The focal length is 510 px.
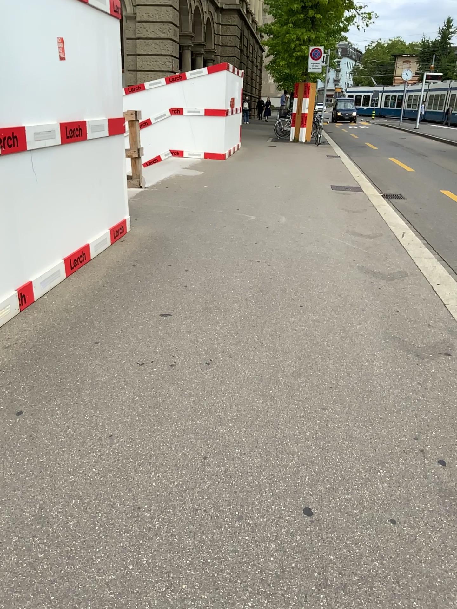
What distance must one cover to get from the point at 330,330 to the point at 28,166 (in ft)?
7.27

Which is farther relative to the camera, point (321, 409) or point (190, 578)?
point (321, 409)

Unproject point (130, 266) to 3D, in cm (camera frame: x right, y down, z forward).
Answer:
(-82, -30, 422)

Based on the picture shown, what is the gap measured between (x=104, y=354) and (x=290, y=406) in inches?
41.8

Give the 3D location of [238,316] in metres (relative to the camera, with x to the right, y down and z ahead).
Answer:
(0.06, 0.09, 3.38)

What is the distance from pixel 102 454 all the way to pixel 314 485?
84cm

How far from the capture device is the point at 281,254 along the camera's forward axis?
187 inches

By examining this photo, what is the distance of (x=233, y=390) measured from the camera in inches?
100

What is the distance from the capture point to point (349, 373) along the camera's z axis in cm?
277

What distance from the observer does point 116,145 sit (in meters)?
4.86

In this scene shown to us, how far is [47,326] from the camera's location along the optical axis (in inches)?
122

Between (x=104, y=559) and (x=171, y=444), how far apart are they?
0.60 meters

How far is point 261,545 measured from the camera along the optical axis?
167 cm

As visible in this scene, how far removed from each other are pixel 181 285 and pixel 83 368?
4.48 ft

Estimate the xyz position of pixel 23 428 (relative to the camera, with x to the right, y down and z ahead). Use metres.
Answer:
(-0.88, 0.54, 2.17)

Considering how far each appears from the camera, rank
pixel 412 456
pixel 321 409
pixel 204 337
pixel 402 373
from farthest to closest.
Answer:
1. pixel 204 337
2. pixel 402 373
3. pixel 321 409
4. pixel 412 456

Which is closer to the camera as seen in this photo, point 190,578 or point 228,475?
point 190,578

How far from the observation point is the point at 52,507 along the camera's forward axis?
177 centimetres

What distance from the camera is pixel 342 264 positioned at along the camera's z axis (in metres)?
4.58

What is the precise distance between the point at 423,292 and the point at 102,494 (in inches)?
122

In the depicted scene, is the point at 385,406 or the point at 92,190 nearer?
the point at 385,406

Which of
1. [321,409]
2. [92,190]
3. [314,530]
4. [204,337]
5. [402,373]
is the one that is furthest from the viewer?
[92,190]

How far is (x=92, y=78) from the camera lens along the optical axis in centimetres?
420
